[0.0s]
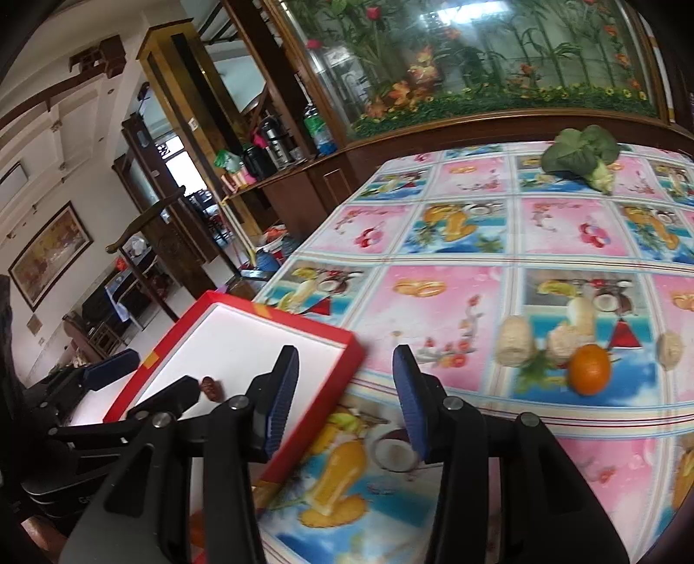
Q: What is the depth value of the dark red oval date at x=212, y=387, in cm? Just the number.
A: 21.6
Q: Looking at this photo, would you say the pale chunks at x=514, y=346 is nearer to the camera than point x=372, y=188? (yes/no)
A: yes
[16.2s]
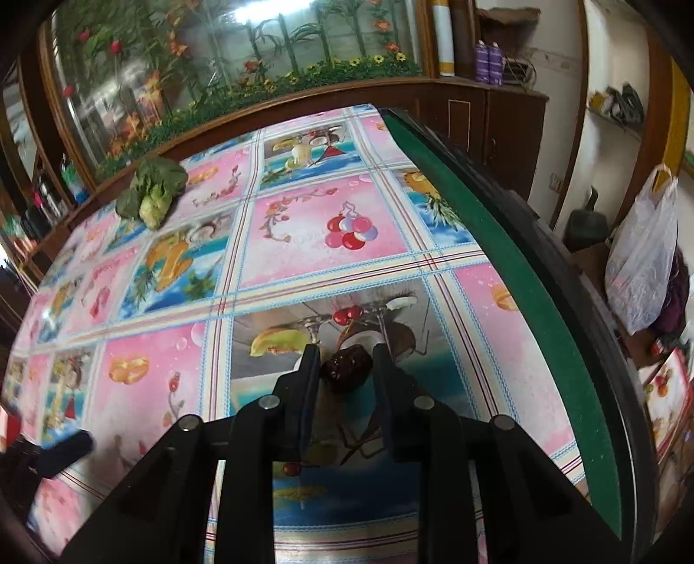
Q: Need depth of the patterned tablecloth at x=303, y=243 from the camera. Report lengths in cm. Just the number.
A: 19.9
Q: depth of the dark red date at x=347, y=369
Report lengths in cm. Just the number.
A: 11.8
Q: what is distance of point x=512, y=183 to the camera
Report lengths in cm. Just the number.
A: 111.3
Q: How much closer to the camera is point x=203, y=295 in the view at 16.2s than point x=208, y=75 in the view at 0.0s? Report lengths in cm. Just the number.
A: 125.0
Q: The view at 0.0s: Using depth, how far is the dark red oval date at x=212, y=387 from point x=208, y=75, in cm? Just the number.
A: 237.3
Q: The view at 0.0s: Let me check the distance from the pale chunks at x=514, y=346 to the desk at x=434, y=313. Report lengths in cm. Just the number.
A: 8.4
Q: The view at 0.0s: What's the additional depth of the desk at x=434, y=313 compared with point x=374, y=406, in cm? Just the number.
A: 4.3
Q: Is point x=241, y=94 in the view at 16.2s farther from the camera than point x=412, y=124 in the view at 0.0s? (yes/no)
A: no
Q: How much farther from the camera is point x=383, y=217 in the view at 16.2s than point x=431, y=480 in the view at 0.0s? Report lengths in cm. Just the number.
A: 8.8
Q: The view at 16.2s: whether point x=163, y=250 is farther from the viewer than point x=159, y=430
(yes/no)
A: yes
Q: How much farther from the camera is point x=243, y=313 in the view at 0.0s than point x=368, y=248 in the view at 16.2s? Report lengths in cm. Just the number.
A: 12.4
